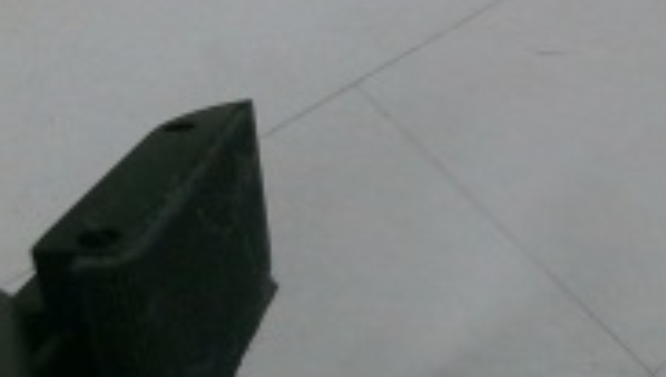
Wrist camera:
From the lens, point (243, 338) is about 10.6 cm away.
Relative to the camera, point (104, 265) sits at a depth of 7.8 cm.
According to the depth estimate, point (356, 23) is 19.7 cm from the camera.
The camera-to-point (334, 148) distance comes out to 17.6 cm.
